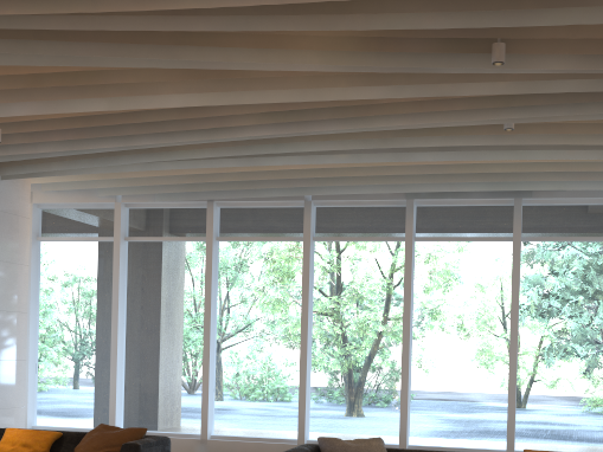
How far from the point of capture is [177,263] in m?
14.9

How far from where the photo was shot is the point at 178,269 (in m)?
14.9

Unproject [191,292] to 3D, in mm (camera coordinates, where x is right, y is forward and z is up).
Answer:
(-1556, 14787, -942)

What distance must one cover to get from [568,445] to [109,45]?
28.4 feet

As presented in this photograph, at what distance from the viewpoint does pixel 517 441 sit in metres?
13.6

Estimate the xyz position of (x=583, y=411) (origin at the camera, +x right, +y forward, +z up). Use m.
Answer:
(3.61, 13.44, -2.37)

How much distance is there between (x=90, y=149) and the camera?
439 inches

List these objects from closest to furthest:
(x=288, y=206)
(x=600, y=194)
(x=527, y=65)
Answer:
(x=527, y=65) < (x=600, y=194) < (x=288, y=206)

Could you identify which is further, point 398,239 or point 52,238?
point 52,238

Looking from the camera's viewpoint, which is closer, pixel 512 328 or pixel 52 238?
pixel 512 328

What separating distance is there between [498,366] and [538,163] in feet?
9.06

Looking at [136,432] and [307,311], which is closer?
[136,432]

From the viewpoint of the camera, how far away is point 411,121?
945 cm

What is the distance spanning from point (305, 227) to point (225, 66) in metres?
6.71

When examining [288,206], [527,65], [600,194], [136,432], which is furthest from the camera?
[288,206]

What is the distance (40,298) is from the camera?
1530cm

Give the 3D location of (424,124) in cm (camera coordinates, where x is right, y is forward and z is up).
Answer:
(109, 956, 88)

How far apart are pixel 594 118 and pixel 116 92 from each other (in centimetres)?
401

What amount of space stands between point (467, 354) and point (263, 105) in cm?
551

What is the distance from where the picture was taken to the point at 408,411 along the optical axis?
45.1ft

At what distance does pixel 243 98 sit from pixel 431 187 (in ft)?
16.5

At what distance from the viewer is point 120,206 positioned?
14934mm

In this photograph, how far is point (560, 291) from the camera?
13.7 m
